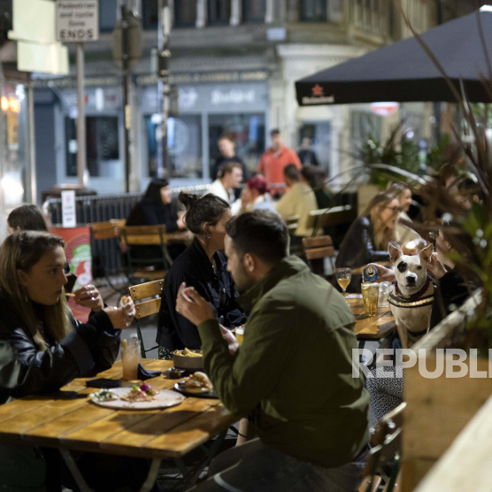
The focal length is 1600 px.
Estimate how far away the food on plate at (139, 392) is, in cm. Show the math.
Endpoints: (121, 396), (155, 395)
True size ≈ 13.6 cm
Apparent size = √((155 − 121)² + (396 − 395)²) = 34 px
Depth = focal length × true size ÷ apparent size = 1600 × 13.6 ÷ 34 = 640.0 cm
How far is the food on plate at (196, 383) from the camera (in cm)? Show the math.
Endpoints: (183, 383), (211, 383)
True size ≈ 11.5 cm
Apparent size = 211 − 183 = 28 px
Depth = focal length × true size ÷ apparent size = 1600 × 11.5 ÷ 28 = 657.1 cm
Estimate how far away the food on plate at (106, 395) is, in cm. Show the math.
Endpoints: (90, 397), (117, 394)
True size ≈ 10.6 cm
Apparent size = √((117 − 90)² + (397 − 394)²) = 27 px
Depth = focal length × true size ÷ apparent size = 1600 × 10.6 ÷ 27 = 628.1 cm
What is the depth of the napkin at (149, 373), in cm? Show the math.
Endpoints: (137, 364), (161, 373)
True size ≈ 11.3 cm
Apparent size = √((161 − 137)² + (373 − 364)²) = 26 px
Depth = focal length × true size ÷ apparent size = 1600 × 11.3 ÷ 26 = 695.4 cm
